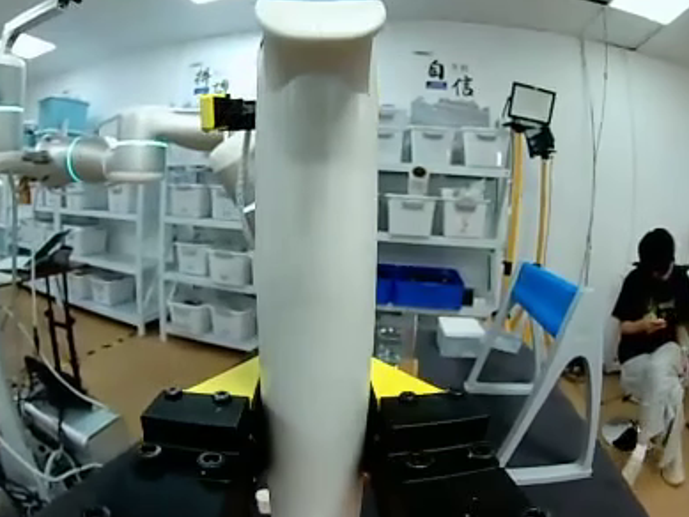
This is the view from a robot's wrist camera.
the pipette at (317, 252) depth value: 9.9 cm
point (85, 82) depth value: 313.4 cm
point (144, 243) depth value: 281.8 cm
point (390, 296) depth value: 219.4 cm
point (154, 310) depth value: 282.4 cm
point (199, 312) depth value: 246.6 cm
